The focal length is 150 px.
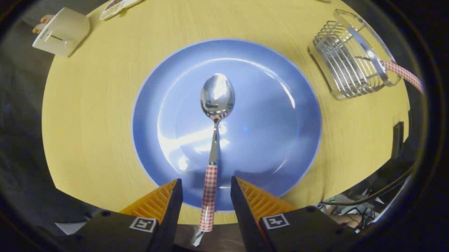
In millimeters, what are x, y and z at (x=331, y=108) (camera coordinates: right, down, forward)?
(146, -26, 168)

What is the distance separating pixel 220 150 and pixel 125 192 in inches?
6.70

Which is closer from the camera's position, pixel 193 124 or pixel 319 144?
pixel 319 144

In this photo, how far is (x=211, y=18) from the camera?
0.612ft

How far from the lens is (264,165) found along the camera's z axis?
0.16 metres

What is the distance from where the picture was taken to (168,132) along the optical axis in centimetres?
17.3

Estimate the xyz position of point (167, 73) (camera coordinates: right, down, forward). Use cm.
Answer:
(-6.8, -7.3, 16.3)

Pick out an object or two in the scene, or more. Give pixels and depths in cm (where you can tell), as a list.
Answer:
- round wooden table (93,103): 19.2 cm
- white box (61,32)
- blue plate (278,144): 16.5 cm
- wire cutlery holder (349,59)
- checked handle (404,73)
- metal spoon (215,121): 16.9 cm

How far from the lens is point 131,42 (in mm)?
194

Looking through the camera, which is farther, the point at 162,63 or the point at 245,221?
the point at 162,63

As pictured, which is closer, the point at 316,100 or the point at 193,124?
the point at 316,100

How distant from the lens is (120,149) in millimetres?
182

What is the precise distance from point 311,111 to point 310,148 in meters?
0.05

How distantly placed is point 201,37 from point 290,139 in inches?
7.89

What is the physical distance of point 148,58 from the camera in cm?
18.9

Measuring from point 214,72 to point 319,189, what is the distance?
0.23 meters

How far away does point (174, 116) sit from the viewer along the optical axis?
174 millimetres

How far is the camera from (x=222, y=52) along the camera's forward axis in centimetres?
16.2
